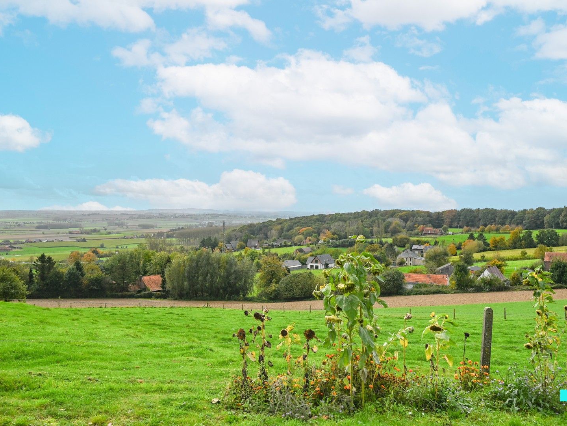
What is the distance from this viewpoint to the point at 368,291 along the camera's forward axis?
590 cm

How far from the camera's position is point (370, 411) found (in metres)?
5.78

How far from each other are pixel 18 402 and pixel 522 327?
23.5 metres

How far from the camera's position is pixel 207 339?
1720 cm

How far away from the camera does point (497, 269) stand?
59252 mm

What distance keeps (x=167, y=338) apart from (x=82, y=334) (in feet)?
11.2

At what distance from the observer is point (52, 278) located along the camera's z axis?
5248 cm

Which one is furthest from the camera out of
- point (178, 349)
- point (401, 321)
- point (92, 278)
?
point (92, 278)

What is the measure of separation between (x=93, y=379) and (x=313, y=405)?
15.5 feet

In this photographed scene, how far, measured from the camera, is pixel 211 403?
21.2 feet

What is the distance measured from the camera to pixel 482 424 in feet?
18.1

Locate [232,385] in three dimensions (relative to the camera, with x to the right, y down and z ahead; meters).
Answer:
(-0.89, 2.99, 6.71)

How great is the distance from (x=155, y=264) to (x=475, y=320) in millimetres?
48966

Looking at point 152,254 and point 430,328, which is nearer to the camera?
point 430,328

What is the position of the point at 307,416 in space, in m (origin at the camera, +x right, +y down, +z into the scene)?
(0.36, 3.00, 5.71)

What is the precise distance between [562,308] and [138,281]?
54.2m

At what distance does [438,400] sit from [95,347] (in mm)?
10585

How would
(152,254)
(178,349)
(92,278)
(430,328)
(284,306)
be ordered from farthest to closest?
(152,254) > (92,278) > (284,306) > (178,349) > (430,328)

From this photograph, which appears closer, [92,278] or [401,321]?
[401,321]

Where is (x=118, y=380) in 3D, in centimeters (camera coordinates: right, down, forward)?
(-346, 350, 804)

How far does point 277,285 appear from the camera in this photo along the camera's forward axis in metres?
51.4

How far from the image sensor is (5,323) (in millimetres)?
17795

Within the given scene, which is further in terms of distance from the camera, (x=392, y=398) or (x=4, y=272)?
(x=4, y=272)
